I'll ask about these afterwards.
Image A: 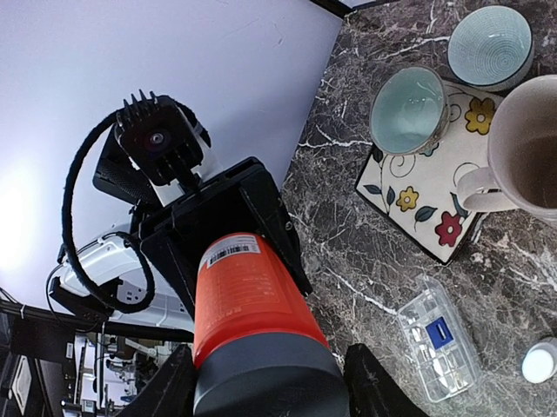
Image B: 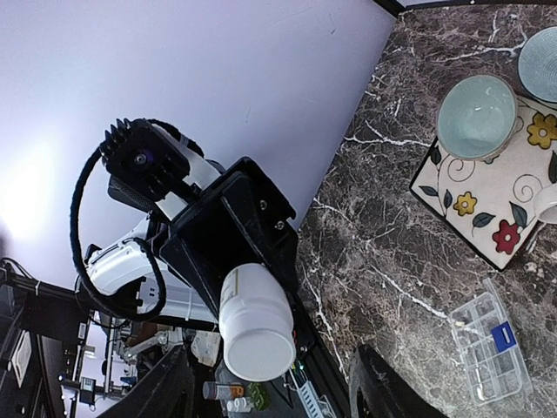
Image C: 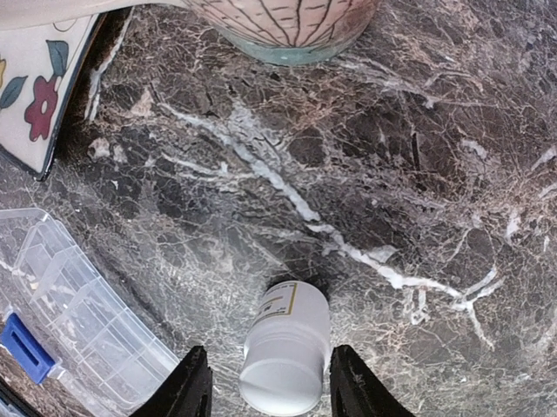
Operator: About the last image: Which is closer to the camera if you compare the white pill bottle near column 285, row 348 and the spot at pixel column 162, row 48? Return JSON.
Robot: {"estimate": "white pill bottle near column 285, row 348"}
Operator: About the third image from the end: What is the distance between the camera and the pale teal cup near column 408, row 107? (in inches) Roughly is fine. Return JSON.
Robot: {"estimate_in": 14}
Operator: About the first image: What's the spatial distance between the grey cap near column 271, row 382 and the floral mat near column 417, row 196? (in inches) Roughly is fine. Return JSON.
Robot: {"estimate_in": 14}
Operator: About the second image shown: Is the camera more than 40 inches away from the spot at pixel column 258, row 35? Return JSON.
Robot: {"estimate": false}
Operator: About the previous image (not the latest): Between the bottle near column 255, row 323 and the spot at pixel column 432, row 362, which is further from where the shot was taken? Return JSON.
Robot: {"estimate": "spot at pixel column 432, row 362"}
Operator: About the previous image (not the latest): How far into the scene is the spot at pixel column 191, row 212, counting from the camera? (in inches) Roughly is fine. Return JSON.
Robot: {"estimate_in": 8}
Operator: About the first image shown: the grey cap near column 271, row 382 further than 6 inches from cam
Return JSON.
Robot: {"estimate": false}
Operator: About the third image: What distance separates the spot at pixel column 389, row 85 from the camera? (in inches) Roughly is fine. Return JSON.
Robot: {"estimate_in": 5}
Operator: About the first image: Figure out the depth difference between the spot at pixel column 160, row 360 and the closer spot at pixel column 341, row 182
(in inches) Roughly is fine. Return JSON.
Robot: {"estimate_in": 30}
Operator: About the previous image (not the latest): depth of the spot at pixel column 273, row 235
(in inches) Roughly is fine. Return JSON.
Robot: {"estimate_in": 8}
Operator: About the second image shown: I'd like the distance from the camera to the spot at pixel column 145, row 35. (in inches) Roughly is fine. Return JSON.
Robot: {"estimate_in": 20}
